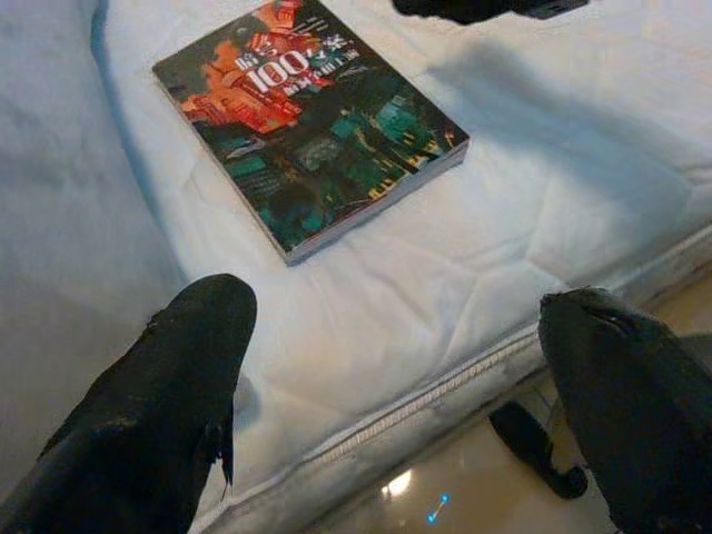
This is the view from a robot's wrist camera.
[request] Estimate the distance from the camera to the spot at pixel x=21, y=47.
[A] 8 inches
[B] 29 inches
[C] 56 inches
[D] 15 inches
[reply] [A] 8 inches
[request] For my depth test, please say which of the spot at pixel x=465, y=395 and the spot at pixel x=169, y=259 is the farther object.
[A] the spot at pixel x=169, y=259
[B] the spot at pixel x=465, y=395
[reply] [B] the spot at pixel x=465, y=395
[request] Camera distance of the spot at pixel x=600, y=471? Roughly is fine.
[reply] 3 inches
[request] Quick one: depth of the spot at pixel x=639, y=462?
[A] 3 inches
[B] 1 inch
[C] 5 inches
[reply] [A] 3 inches
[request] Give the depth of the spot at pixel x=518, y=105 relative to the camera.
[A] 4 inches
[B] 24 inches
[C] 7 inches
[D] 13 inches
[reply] [D] 13 inches
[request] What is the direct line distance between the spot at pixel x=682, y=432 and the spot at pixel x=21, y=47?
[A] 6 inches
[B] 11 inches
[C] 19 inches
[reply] [B] 11 inches
